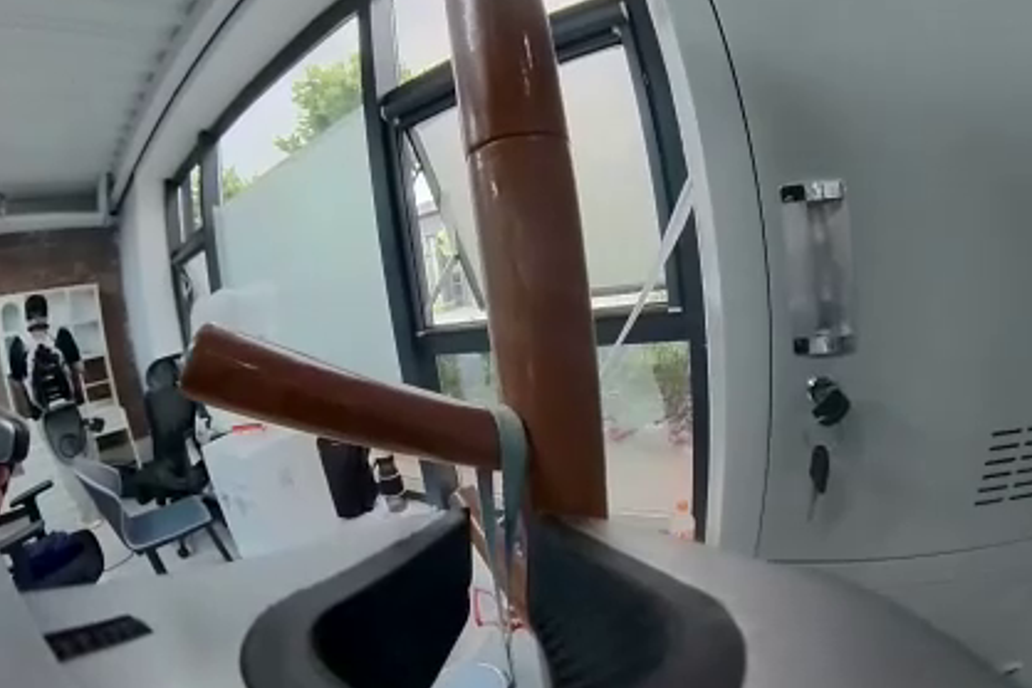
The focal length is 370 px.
[request] Could you estimate how far the low peg at [330, 394] is from the camera? No need to be exact.
[reply] Approximately 78 mm
[request] the low peg at [330, 394], width
No need to be exact.
[reply] Approximately 16 mm
